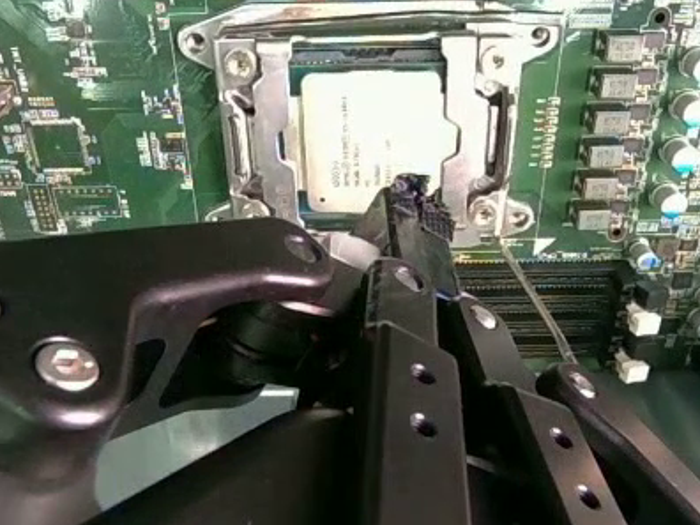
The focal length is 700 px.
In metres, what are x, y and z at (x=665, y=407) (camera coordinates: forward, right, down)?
(0.239, 0.109, 0.050)

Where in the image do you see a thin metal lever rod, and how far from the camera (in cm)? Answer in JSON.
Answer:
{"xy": [543, 311], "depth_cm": 23.2}

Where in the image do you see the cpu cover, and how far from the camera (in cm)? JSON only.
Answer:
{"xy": [497, 135], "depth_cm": 20.3}

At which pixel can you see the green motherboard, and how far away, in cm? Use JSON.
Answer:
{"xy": [2, 115], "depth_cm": 20.2}

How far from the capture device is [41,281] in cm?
7.9

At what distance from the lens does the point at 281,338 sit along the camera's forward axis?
0.111 meters

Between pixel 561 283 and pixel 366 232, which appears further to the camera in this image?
pixel 561 283

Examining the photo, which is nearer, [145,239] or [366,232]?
[145,239]

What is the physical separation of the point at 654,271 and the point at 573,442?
0.500 feet

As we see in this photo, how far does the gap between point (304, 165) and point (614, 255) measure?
0.105 m

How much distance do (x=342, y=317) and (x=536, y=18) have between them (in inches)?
4.59

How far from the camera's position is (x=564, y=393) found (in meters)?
0.115

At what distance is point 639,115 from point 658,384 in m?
0.101

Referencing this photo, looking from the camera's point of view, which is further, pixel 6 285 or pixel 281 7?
pixel 281 7

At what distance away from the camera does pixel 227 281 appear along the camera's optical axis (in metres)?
0.098

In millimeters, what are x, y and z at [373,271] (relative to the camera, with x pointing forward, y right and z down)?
(124, 4, 2)

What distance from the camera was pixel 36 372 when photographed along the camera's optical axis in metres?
0.067

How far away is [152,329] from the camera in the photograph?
0.292 feet

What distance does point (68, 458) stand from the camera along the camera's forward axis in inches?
2.66

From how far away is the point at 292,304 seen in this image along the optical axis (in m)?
0.109
